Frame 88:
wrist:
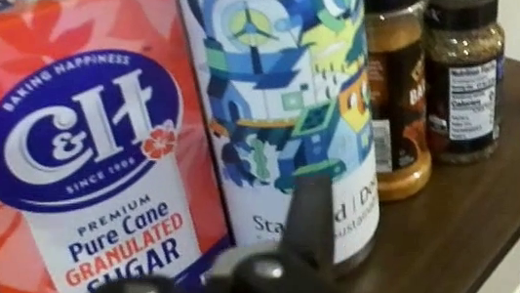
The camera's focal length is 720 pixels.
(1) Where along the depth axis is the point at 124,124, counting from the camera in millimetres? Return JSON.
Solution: {"result_mm": 291}
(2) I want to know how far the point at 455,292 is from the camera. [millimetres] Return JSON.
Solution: {"result_mm": 347}
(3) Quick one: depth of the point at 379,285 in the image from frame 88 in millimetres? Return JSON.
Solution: {"result_mm": 359}
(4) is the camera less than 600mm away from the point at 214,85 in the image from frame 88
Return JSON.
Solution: {"result": true}
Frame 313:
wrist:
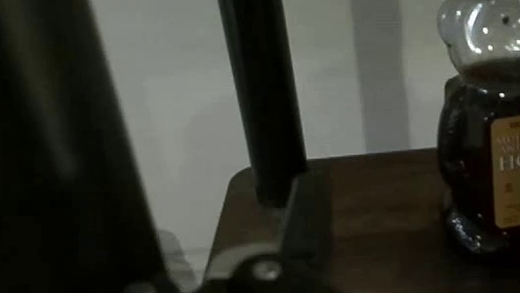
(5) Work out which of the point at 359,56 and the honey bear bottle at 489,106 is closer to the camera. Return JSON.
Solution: {"result": "honey bear bottle at 489,106"}
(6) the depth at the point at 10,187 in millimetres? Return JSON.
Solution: {"result_mm": 110}
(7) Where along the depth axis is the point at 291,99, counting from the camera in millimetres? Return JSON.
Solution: {"result_mm": 360}
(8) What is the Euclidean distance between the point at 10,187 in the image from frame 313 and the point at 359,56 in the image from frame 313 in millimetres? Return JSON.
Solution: {"result_mm": 413}
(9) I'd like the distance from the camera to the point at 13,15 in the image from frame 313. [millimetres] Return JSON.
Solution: {"result_mm": 100}
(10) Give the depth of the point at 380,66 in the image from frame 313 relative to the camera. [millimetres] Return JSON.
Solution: {"result_mm": 505}
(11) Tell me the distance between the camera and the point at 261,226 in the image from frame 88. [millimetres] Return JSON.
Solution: {"result_mm": 336}
